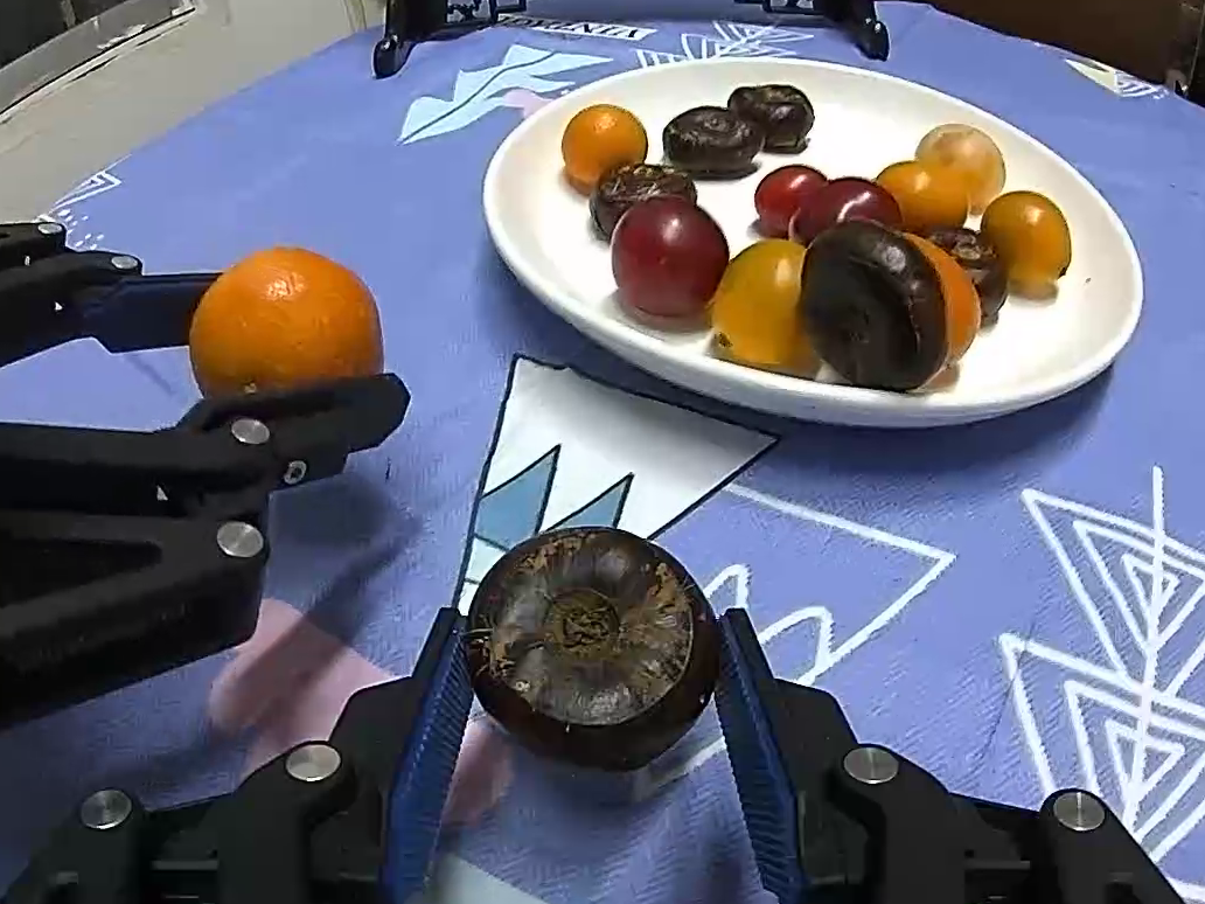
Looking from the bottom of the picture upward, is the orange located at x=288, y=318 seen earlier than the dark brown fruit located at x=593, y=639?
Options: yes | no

no

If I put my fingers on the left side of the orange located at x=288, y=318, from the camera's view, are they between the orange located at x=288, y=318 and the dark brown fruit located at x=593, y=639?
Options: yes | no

no

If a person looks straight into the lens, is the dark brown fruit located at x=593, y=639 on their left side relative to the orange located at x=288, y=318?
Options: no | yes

yes

